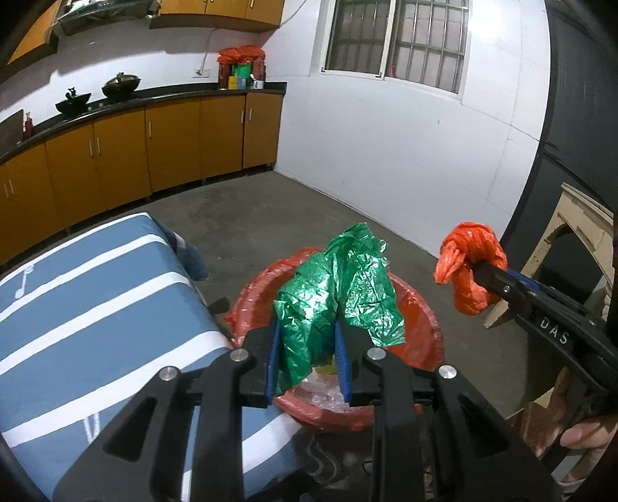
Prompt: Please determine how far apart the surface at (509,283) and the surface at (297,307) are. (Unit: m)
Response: Around 0.13 meters, point to point.

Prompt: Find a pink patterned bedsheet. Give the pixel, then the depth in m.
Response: I don't see the pink patterned bedsheet anywhere in the frame.

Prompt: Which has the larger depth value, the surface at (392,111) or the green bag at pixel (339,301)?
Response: The surface at (392,111) is farther.

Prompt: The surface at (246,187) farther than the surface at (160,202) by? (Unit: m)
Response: The surface at (246,187) sits 0.32 meters further back.

